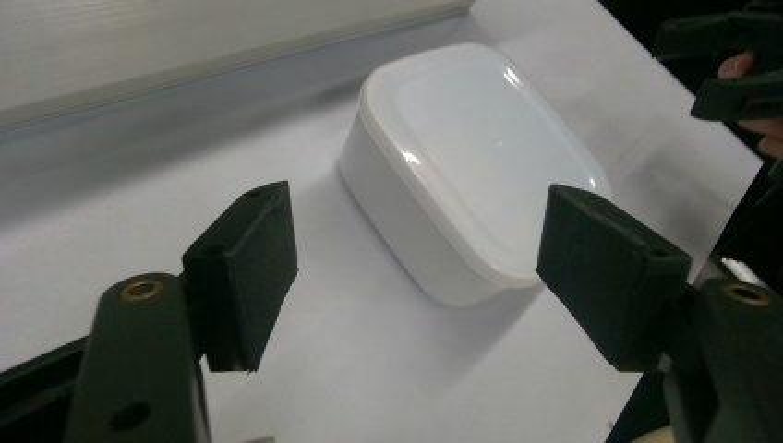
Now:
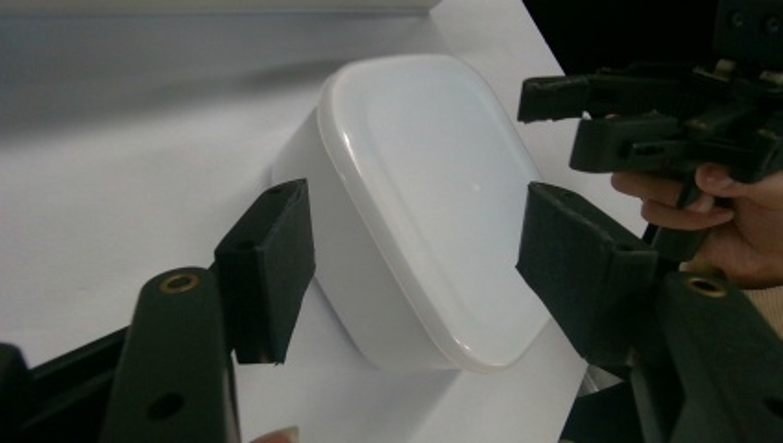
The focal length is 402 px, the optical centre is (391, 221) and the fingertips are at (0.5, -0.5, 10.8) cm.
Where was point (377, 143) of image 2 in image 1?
[408, 122]
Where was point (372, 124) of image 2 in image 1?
[403, 109]
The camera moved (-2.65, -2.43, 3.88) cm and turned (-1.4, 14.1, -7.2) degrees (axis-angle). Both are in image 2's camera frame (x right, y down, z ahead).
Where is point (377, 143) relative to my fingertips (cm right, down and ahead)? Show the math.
Same point in image 1: (408, 122)
Lens distortion: small
Without the rotation = (408, 122) rotated by (1.4, -14.1, 7.2) degrees = (321, 106)
Parallax in x = 321 − 377 = -56 px
Pixels from centre = 321 − 391 = -70 px
Depth = (focal length × move right − pixels from centre × move ahead) ÷ parallax = (402 × (-2.65) − (-70) × 3.88) ÷ (-56) = (-1065.3 − (-271.6)) ÷ (-56) = -793.7 ÷ (-56) = 14.2 cm
Right of the camera = (x − centre x) × depth ÷ focal length = (377 − 391) × 14.2 ÷ 402 = -0.5 cm
Down from the camera = (y − centre y) × depth ÷ focal length = (143 − 221) × 14.2 ÷ 402 = -2.8 cm
Offset = (right, down, depth) − fingertips = (-0.5, -2.8, 14.2) − (0.5, -0.5, 10.8) = (-1.0, -2.3, 3.4) cm
Between the fingers? no
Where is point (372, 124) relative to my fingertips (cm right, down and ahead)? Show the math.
Same point in image 1: (403, 109)
Lens distortion: small
Without the rotation = (403, 109) rotated by (1.4, -14.1, 7.2) degrees = (318, 92)
Parallax in x = 318 − 372 = -54 px
Pixels from centre = 318 − 391 = -73 px
Depth = (focal length × move right − pixels from centre × move ahead) ÷ parallax = (402 × (-2.65) − (-73) × 3.88) ÷ (-54) = (-1065.3 − (-283.24)) ÷ (-54) = -782.06 ÷ (-54) = 14.5 cm
Right of the camera = (x − centre x) × depth ÷ focal length = (372 − 391) × 14.5 ÷ 402 = -0.7 cm
Down from the camera = (y − centre y) × depth ÷ focal length = (124 − 221) × 14.5 ÷ 402 = -3.5 cm
Offset = (right, down, depth) − fingertips = (-0.7, -3.5, 14.5) − (0.5, -0.5, 10.8) = (-1.2, -3.0, 3.7) cm
Between the fingers? no
